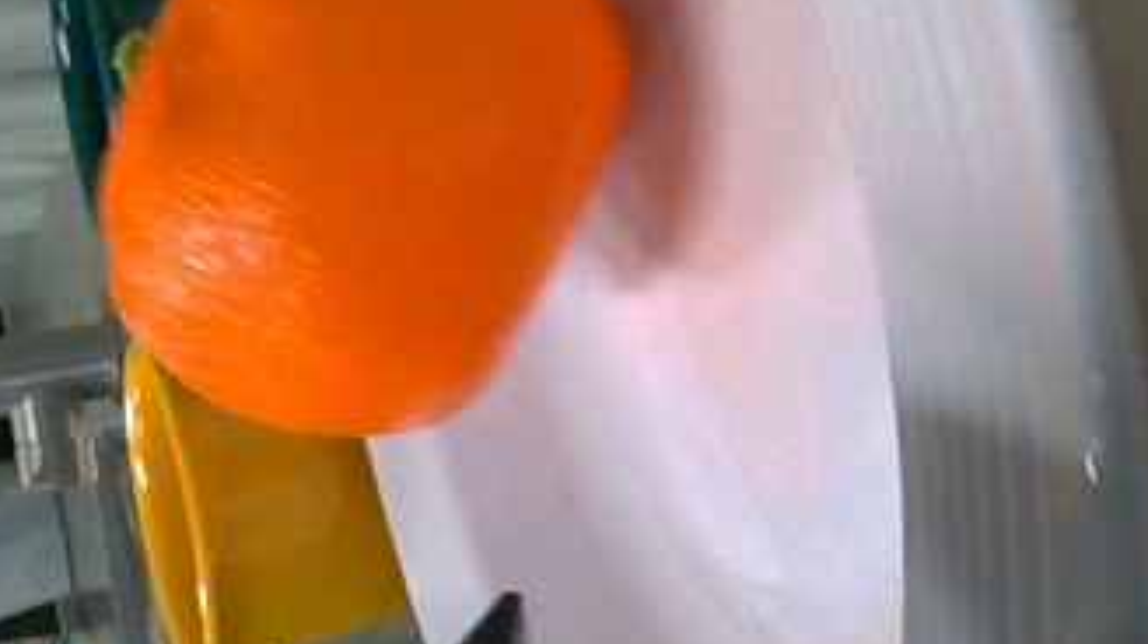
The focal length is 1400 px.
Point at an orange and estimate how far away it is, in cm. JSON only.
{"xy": [369, 113], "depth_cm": 15.6}
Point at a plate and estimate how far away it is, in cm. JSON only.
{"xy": [806, 470], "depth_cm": 17.4}
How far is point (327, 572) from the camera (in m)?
0.28
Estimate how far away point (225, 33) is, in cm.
15.8
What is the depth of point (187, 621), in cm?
29.3
